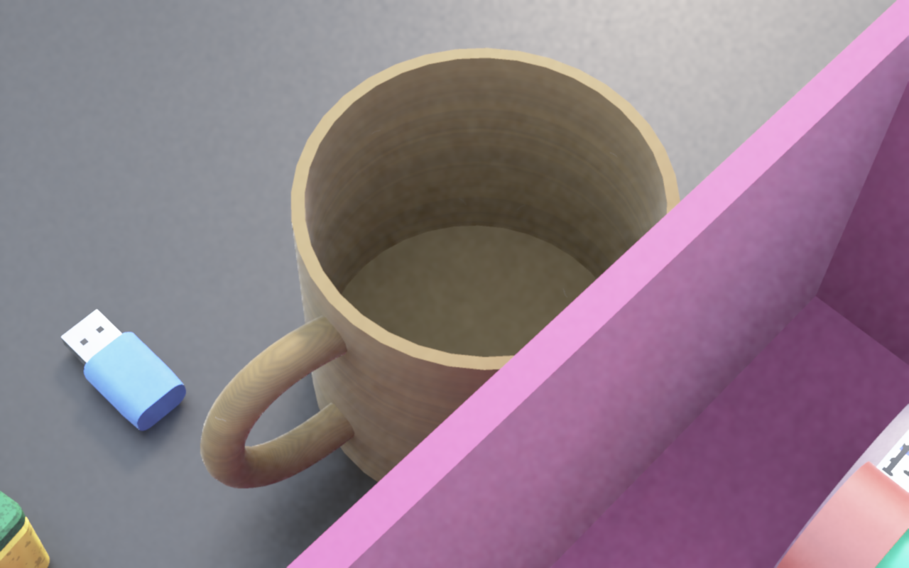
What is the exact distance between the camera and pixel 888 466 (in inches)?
11.95

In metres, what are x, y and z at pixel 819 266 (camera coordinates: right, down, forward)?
(0.094, -0.004, 0.389)

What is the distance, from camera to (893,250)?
0.374 m

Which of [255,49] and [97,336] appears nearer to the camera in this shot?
[97,336]

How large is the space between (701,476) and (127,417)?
147mm

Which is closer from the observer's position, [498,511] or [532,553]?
[498,511]

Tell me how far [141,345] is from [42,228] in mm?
55

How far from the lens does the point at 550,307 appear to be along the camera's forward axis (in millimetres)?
405

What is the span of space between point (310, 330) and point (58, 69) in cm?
16.8

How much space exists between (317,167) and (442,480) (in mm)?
115

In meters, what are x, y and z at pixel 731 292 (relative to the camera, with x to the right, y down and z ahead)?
(0.061, 0.002, 0.330)

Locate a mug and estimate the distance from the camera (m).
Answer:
(439, 248), 0.415 m

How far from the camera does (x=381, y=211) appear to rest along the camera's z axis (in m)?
0.397

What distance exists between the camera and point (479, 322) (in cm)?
40.3

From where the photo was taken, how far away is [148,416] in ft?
1.260

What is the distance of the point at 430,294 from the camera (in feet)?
1.335

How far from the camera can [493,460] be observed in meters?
0.270

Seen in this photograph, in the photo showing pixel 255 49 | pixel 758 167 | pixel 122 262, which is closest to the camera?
pixel 758 167
